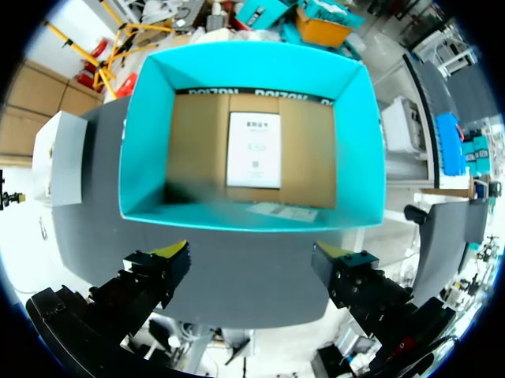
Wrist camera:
need width of the white sheet at pixel column 254, row 150
112 millimetres

